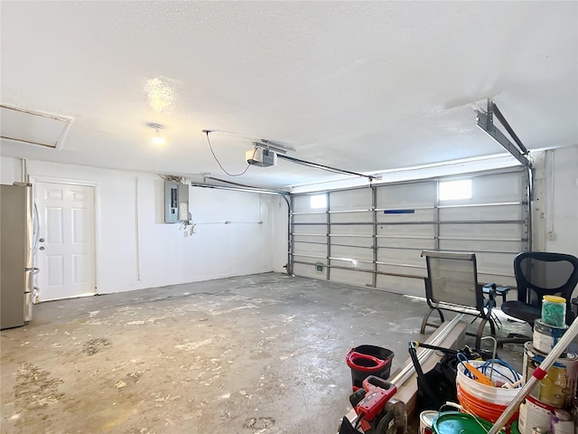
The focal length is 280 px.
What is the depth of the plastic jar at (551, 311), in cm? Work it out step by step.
Endpoints: (553, 295), (553, 326)
Actual size: about 13.8 cm
Apparent size = 326 - 295 = 31 px
Distance = focal length * actual size / apparent size = 280 * 13.8 / 31 = 124.6 cm
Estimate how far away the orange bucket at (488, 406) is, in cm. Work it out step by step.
Endpoints: (456, 394), (518, 415)
Actual size: about 33.3 cm
Apparent size = sqrt((518 - 456)^2 + (415 - 394)^2) = 65 px
Distance = focal length * actual size / apparent size = 280 * 33.3 / 65 = 143.4 cm
